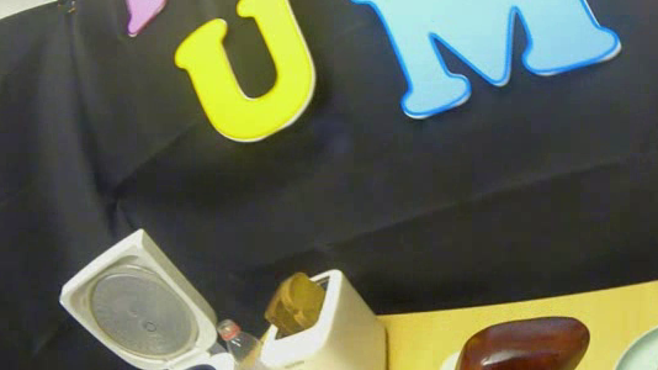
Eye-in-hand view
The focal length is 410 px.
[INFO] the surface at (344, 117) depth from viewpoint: 674 millimeters
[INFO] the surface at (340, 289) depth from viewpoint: 638 millimeters
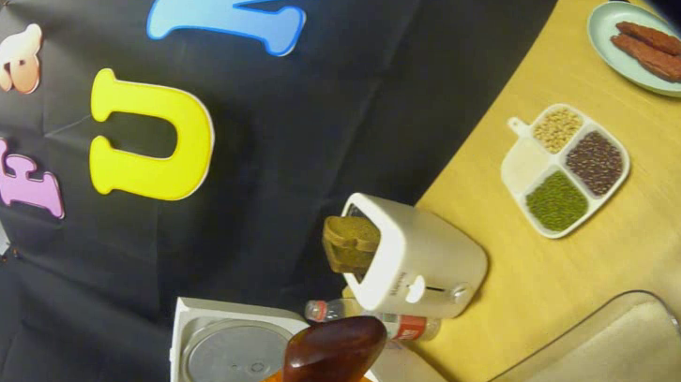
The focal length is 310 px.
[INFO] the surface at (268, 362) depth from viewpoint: 401 millimeters
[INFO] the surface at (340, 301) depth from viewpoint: 380 millimeters
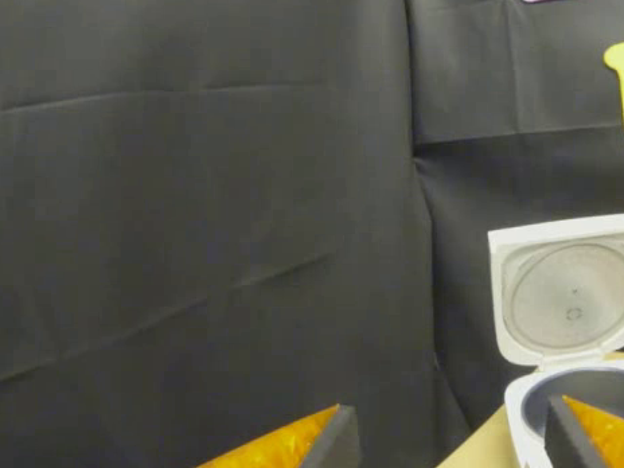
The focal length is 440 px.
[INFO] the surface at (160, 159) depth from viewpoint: 700 millimeters
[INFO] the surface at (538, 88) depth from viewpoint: 837 millimeters
